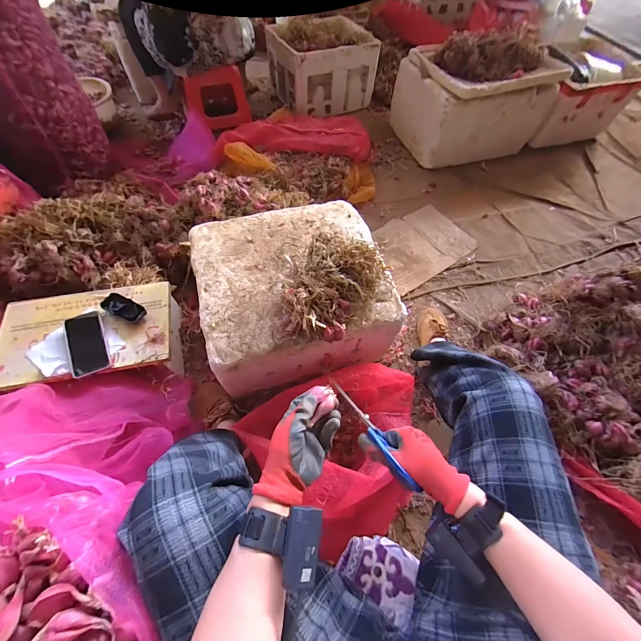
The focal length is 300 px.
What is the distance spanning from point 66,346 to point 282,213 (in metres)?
0.602

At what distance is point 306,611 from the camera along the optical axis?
0.344 meters

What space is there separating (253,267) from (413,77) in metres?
1.297

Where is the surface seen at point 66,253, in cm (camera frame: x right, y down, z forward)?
(-70.9, -18.7, 83.2)

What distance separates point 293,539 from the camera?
0.308m

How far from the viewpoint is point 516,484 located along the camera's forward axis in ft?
1.314

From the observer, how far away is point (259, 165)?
1193mm

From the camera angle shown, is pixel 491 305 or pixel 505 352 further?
pixel 491 305

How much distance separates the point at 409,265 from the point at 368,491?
79.8cm

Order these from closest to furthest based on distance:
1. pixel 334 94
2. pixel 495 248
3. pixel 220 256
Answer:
pixel 220 256 < pixel 495 248 < pixel 334 94

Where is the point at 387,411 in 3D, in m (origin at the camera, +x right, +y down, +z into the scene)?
(0.149, 0.202, 0.659)

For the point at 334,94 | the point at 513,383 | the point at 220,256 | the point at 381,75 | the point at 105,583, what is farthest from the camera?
the point at 381,75

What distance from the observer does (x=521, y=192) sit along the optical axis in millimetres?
1432

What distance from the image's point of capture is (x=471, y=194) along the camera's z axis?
1.411 metres

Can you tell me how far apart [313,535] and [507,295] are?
41.66 inches

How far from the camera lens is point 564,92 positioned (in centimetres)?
135.2

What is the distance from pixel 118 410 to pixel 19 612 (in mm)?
417

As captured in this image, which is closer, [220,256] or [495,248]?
[220,256]

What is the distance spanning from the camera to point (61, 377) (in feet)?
2.177

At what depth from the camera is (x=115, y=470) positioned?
59.0cm

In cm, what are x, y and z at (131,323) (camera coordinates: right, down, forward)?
(-47.0, 0.7, 73.9)

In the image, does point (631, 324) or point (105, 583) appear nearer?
point (105, 583)

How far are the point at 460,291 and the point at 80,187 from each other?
1.381 m
